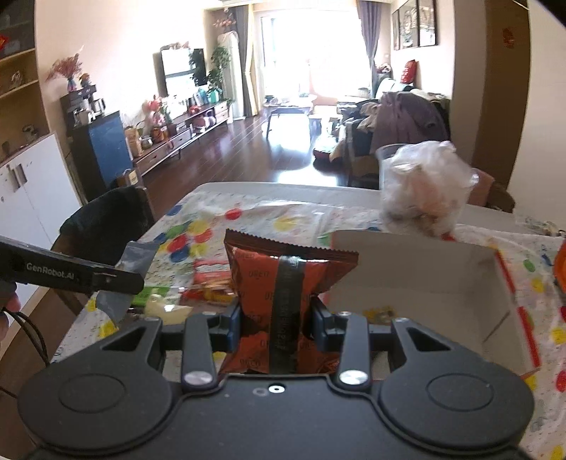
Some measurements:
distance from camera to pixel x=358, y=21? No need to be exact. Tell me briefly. Around 10ft.
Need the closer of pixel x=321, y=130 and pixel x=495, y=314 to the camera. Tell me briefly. Pretty sure it's pixel x=495, y=314.
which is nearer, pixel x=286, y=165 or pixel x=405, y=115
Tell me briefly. Pixel x=405, y=115, by the look of it.
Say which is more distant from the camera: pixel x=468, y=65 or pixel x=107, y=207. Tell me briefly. It would be pixel x=468, y=65.
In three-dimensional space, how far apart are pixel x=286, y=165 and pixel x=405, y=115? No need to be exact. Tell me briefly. Just about 5ft.
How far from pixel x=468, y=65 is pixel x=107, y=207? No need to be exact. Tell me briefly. About 8ft apart.
